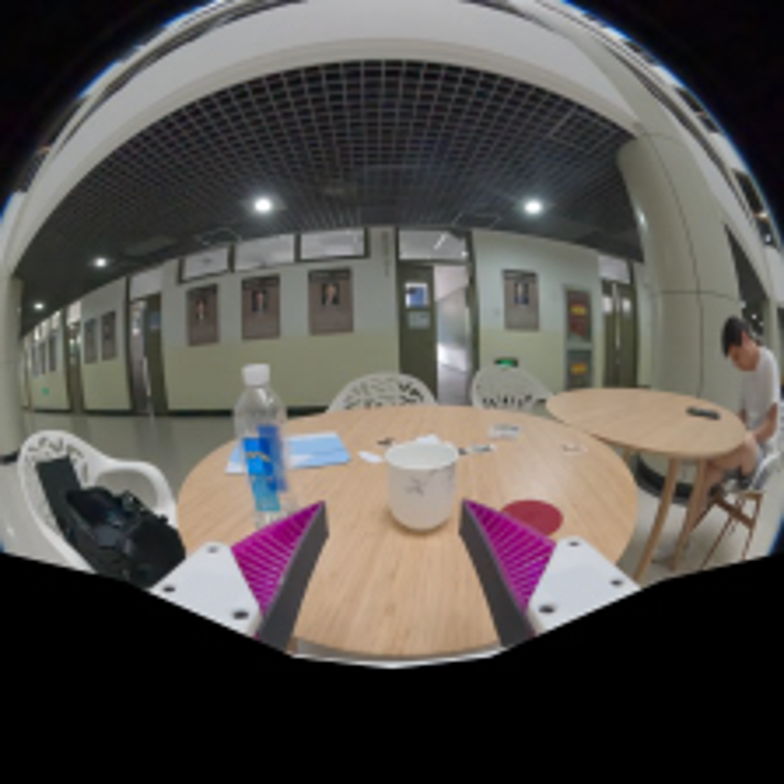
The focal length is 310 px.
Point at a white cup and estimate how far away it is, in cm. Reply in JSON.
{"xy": [421, 484], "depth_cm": 34.9}
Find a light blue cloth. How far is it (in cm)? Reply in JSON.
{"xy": [320, 449], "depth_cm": 69.1}
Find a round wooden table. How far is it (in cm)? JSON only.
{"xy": [369, 582], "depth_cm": 28.0}
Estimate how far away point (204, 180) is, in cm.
189.4
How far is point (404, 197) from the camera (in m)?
3.144
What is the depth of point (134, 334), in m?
3.902
